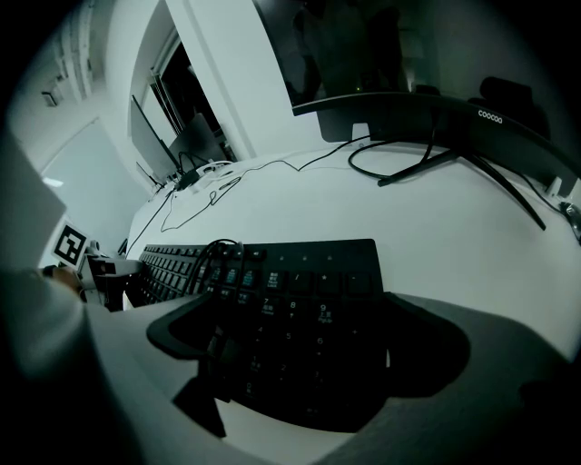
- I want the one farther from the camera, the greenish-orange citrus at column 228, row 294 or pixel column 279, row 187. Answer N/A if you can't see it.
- N/A
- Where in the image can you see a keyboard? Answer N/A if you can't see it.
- column 182, row 262
